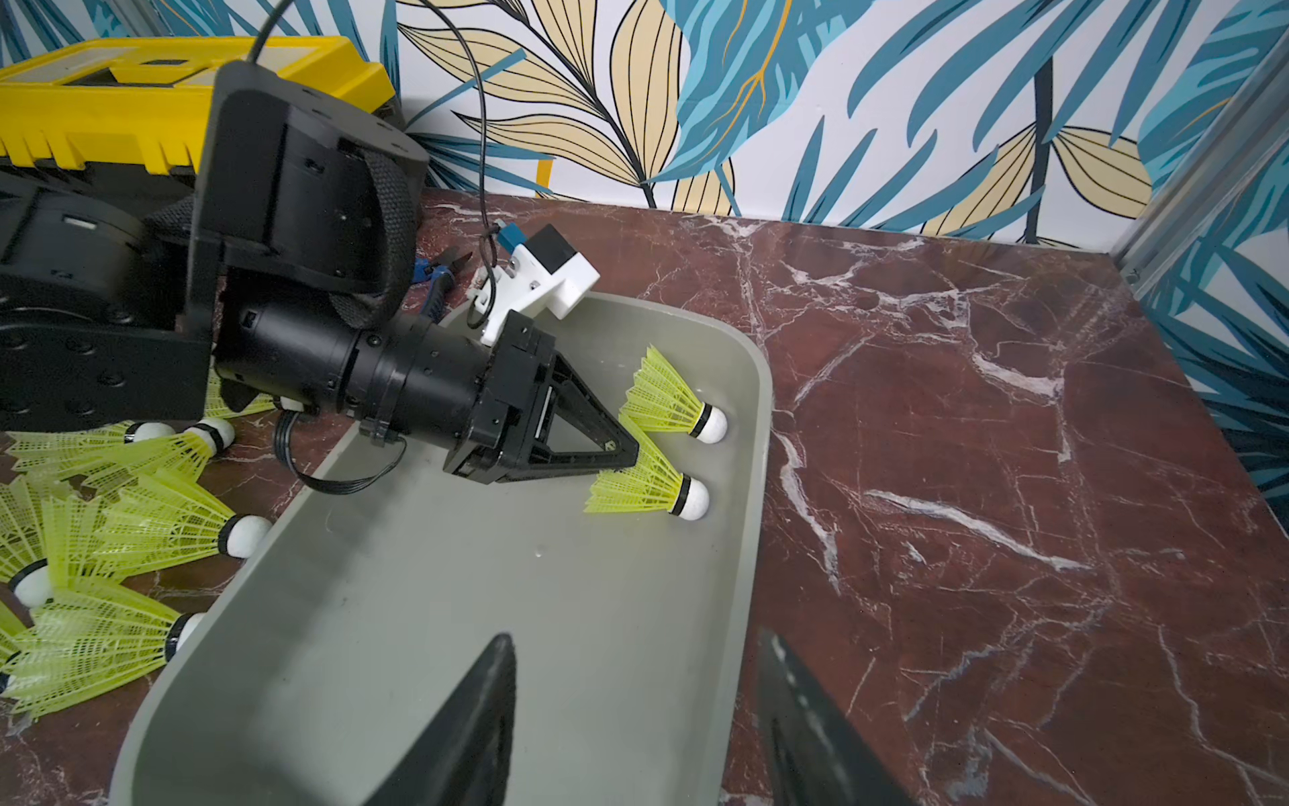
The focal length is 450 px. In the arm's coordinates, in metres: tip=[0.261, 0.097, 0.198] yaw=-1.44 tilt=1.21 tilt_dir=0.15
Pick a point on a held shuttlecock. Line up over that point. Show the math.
Held shuttlecock: pixel (646, 490)
Going straight down, the gripper lands at: (650, 766)
Error right in the picture ≈ -0.001 m
Error up in the picture ≈ 0.126 m
Picture right, in the arm's axes = (cos(yaw), sin(yaw)) = (cos(-1.44), sin(-1.44)) = (0.130, -0.991)
Picture up, in the arm's axes = (-sin(yaw), cos(yaw)) = (0.991, 0.130)
Move = error right × picture right + error up × picture up = -0.001 × (0.130, -0.991) + 0.126 × (0.991, 0.130) = (0.125, 0.017) m
Target = tip + move = (0.261, 0.097) + (0.125, 0.017) = (0.386, 0.114) m
Distance to move = √(0.125² + 0.017²) = 0.126 m
Lined up already (within 0.02 m)? 0.126 ≥ 0.02, so no
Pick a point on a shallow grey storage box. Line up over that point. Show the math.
Shallow grey storage box: pixel (760, 447)
Going straight down, the gripper lands at: (650, 766)
Error right in the picture ≈ 0.068 m
Error up in the picture ≈ 0.136 m
Picture right, in the arm's axes = (cos(yaw), sin(yaw)) = (cos(-1.44), sin(-1.44)) = (0.130, -0.991)
Picture up, in the arm's axes = (-sin(yaw), cos(yaw)) = (0.991, 0.130)
Move = error right × picture right + error up × picture up = 0.068 × (0.130, -0.991) + 0.136 × (0.991, 0.130) = (0.144, -0.050) m
Target = tip + move = (0.261, 0.097) + (0.144, -0.050) = (0.405, 0.047) m
Distance to move = √(0.144² + (-0.050)²) = 0.152 m
Lined up already (within 0.02 m)? 0.152 ≥ 0.02, so no
